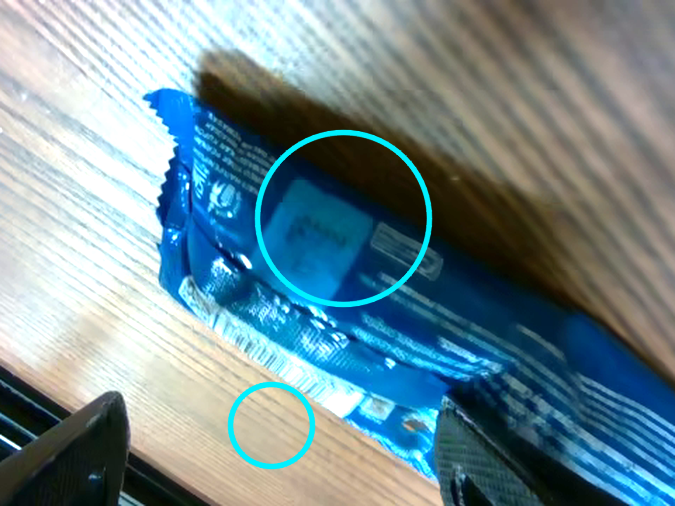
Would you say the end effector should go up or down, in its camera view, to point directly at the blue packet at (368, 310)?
up
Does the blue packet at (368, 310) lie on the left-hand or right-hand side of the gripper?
right
